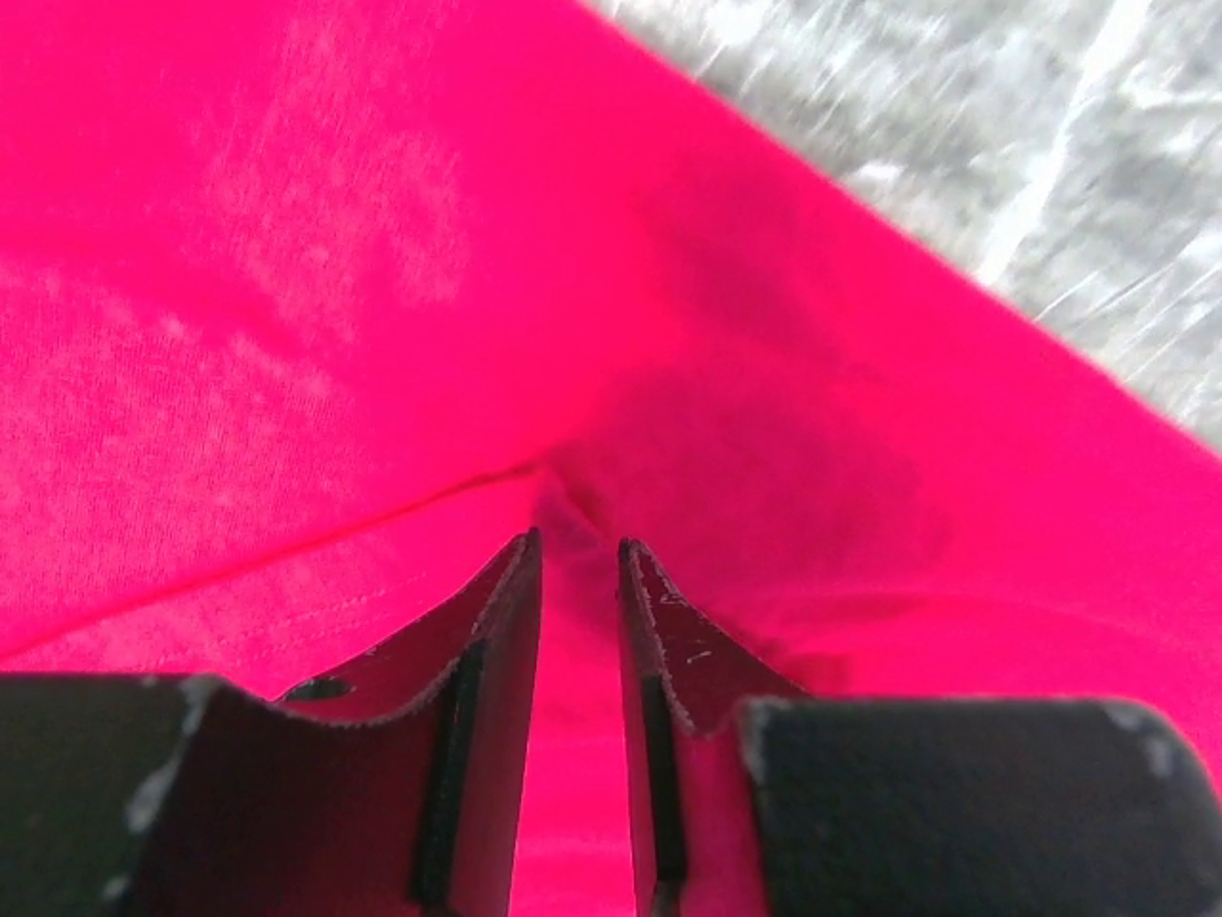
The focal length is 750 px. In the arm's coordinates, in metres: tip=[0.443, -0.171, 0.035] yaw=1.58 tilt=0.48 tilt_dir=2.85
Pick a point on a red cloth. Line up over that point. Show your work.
Red cloth: pixel (384, 285)
Spot straight below the gripper: (571, 517)
Gap right in the picture ≈ -0.035 m
Gap up in the picture ≈ 0.050 m
Picture right, in the arm's axes = (cos(yaw), sin(yaw)) = (cos(1.58), sin(1.58)) = (-0.009, 1.000)
Picture up, in the arm's axes = (-sin(yaw), cos(yaw)) = (-1.000, -0.009)
Move = gap right × picture right + gap up × picture up = -0.035 × (-0.009, 1.000) + 0.050 × (-1.000, -0.009) = (-0.050, -0.035) m
New position = tip + move = (0.443, -0.171) + (-0.050, -0.035) = (0.393, -0.206) m
Distance to move = √((-0.050)² + (-0.035)²) = 0.061 m
Lined up already (within 0.02 m)? 0.061 ≥ 0.02, so no
